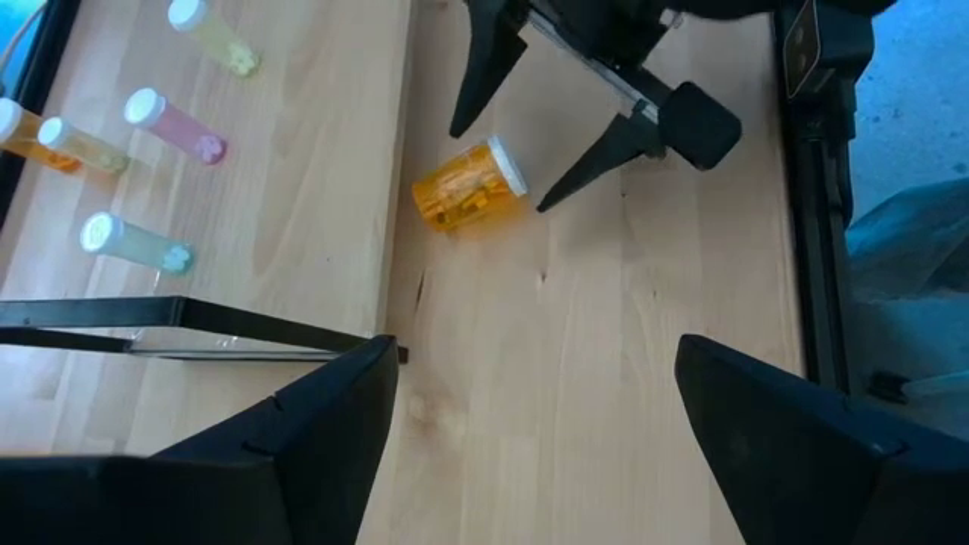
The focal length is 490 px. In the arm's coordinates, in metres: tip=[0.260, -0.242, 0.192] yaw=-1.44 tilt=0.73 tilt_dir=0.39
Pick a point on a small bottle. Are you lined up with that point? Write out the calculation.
Small bottle: at (112, 236)
Going straight down, the gripper lands at: (583, 420)
Error right in the image ≈ -0.273 m
Error up in the image ≈ 0.108 m
Image right, in the arm's axes = (cos(yaw), sin(yaw)) = (cos(-1.44), sin(-1.44)) = (0.130, -0.991)
Image up, in the arm's axes = (-sin(yaw), cos(yaw)) = (0.991, 0.130)
Move = error right × image right + error up × image up = -0.273 × (0.130, -0.991) + 0.108 × (0.991, 0.130) = (0.072, 0.285) m
New position = tip + move = (0.260, -0.242) + (0.072, 0.285) = (0.332, 0.043) m
Distance to move = √(0.072² + 0.285²) = 0.294 m
Lined up (within 0.02 m)? 0.294 ≥ 0.02, so no
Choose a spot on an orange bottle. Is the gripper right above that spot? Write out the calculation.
Orange bottle: at (476, 183)
Going straight down, the gripper lands at: (583, 420)
Error right in the image ≈ -0.056 m
Error up in the image ≈ 0.143 m
Image right, in the arm's axes = (cos(yaw), sin(yaw)) = (cos(-1.44), sin(-1.44)) = (0.130, -0.991)
Image up, in the arm's axes = (-sin(yaw), cos(yaw)) = (0.991, 0.130)
Move = error right × image right + error up × image up = -0.056 × (0.130, -0.991) + 0.143 × (0.991, 0.130) = (0.134, 0.074) m
New position = tip + move = (0.260, -0.242) + (0.134, 0.074) = (0.394, -0.168) m
Distance to move = √(0.134² + 0.074²) = 0.153 m
Lined up (within 0.02 m)? 0.153 ≥ 0.02, so no
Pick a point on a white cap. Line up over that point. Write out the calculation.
White cap: at (146, 105)
Going straight down, the gripper lands at: (583, 420)
Error right in the image ≈ -0.265 m
Error up in the image ≈ 0.198 m
Image right, in the arm's axes = (cos(yaw), sin(yaw)) = (cos(-1.44), sin(-1.44)) = (0.130, -0.991)
Image up, in the arm's axes = (-sin(yaw), cos(yaw)) = (0.991, 0.130)
Move = error right × image right + error up × image up = -0.265 × (0.130, -0.991) + 0.198 × (0.991, 0.130) = (0.162, 0.288) m
New position = tip + move = (0.260, -0.242) + (0.162, 0.288) = (0.422, 0.046) m
Distance to move = √(0.162² + 0.288²) = 0.330 m
Lined up already (within 0.02 m)? 0.330 ≥ 0.02, so no
